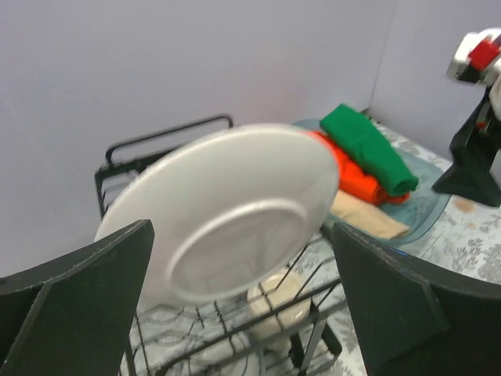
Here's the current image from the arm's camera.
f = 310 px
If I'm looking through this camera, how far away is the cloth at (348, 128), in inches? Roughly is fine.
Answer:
26 inches, roughly.
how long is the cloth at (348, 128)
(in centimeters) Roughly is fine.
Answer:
Looks like 23 centimeters.
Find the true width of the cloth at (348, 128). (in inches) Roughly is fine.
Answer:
Just about 3 inches.
